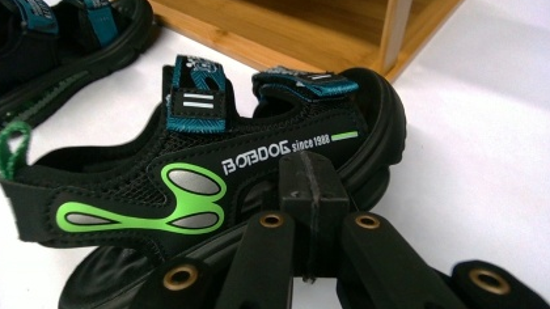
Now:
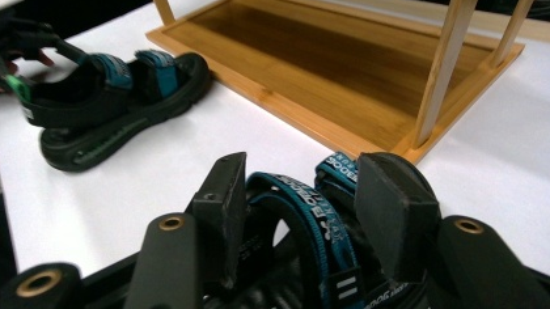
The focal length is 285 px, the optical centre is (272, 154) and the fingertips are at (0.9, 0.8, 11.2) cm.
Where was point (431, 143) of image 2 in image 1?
[397, 70]
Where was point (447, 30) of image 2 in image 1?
out of view
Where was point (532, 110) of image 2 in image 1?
[497, 31]
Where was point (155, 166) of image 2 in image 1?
[102, 124]
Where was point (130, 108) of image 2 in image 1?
[63, 59]
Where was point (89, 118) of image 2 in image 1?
[11, 71]
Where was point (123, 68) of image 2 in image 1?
[42, 7]
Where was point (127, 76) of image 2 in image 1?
[48, 17]
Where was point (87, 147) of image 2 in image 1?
[16, 107]
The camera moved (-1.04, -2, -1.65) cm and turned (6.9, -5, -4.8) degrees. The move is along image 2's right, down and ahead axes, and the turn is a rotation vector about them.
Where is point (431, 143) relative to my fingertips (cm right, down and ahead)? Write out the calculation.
In image 1: (397, 70)
Lens distortion: small
Without the rotation = (397, 70) rotated by (-6.9, 5, 4.8) degrees = (430, 115)
Disparity in y = 115 - 143 = -28 px
Pixels from centre = 115 - 154 = -39 px
Depth = (focal length · move down - pixels from centre · move ahead) / disparity = (285 · (-2) - (-39) · (-1.65)) / (-28) = (-570 - 64.35) / (-28) = -634.35 / (-28) = 22.7 cm
Right of the camera = (x - centre x) · depth / focal length = (431 - 272) · 22.7 / 285 = 12.7 cm
Down from the camera = (y - centre y) · depth / focal length = (143 - 154) · 22.7 / 285 = -0.9 cm
From the fingertips = (right, down, depth) - fingertips = (12.7, -0.9, 22.7) - (0.9, 0.8, 11.2) = (11.8, -1.7, 11.5) cm
Would closing now pinch that exact spot? no
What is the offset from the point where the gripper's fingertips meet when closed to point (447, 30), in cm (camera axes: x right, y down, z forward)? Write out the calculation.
In image 1: out of view, so can't triangulate
Estimated depth ≈ 15.6 cm
Right of the camera = (x - centre x) · depth / focal length = (447 - 272) · 15.6 / 285 = 9.6 cm
Down from the camera = (y - centre y) · depth / focal length = (30 - 154) · 15.6 / 285 = -6.8 cm
From the fingertips = (right, down, depth) - fingertips = (9.6, -6.8, 15.6) - (0.9, 0.8, 11.2) = (8.7, -7.6, 4.4) cm
Would closing now pinch that exact spot? no
